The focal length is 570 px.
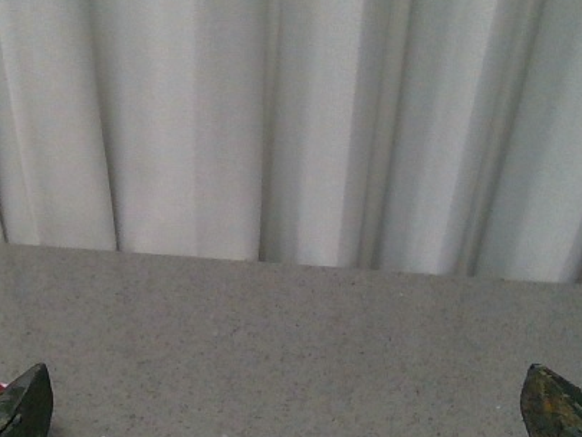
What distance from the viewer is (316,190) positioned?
2.164 ft

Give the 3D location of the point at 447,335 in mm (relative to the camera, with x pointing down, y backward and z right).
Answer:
(117, -583, 155)

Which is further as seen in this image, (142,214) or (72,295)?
(142,214)

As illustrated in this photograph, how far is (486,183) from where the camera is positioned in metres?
0.690

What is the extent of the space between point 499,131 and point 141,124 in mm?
394

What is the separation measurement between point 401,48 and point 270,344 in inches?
13.13

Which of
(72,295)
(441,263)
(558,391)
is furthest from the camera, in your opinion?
(441,263)

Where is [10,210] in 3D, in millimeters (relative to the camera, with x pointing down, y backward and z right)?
(-10, -676, -346)

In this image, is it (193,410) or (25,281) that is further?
(25,281)

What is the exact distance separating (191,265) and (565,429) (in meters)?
0.595

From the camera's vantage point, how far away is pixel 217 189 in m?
0.649

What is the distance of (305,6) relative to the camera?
574 millimetres

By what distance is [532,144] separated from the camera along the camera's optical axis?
663 millimetres

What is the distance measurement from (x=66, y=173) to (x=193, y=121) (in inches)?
6.32

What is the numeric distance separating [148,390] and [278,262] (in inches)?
10.89

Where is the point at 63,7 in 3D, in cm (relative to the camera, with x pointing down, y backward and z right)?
(-20.6, -54.7, -22.1)

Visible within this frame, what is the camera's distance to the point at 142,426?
44.7cm

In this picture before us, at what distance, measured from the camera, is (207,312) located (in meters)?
0.587

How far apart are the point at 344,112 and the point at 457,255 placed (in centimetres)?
23.4

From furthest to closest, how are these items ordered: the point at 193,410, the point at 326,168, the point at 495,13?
the point at 326,168 > the point at 495,13 > the point at 193,410

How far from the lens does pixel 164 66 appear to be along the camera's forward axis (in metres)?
0.584

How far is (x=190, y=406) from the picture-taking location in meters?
0.470

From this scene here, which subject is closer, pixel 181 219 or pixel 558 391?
pixel 558 391
